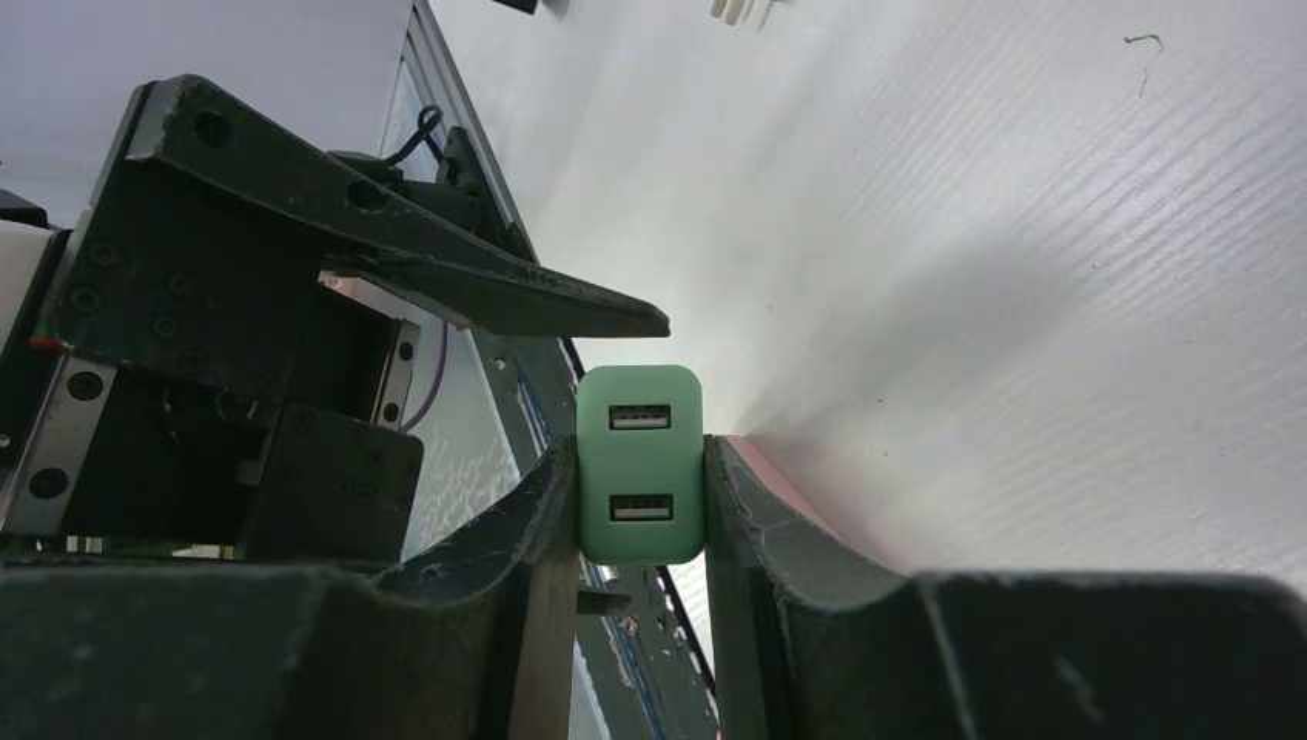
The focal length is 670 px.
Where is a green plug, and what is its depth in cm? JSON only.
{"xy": [637, 400], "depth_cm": 13.3}
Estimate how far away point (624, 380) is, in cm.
13.3
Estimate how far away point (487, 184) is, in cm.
54.9
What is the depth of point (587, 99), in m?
0.428
